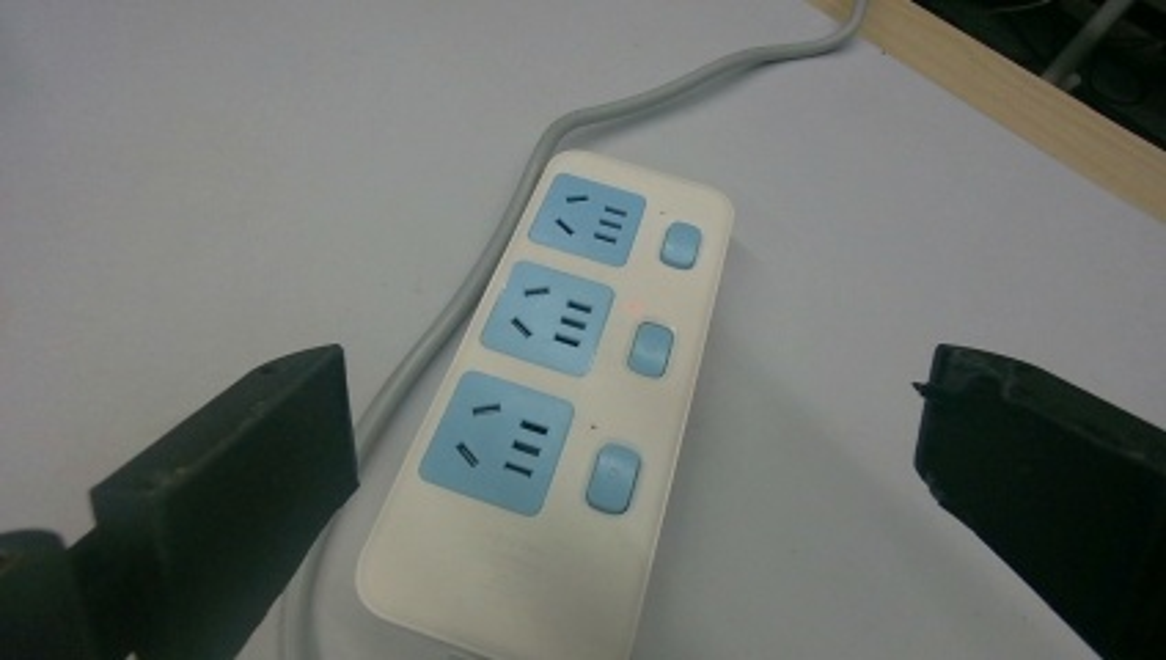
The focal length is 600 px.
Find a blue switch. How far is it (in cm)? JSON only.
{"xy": [617, 460], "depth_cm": 16.1}
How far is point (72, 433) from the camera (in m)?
0.182
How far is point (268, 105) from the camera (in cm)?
25.9
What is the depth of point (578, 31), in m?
0.302
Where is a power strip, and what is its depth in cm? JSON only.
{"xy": [507, 556], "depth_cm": 14.8}
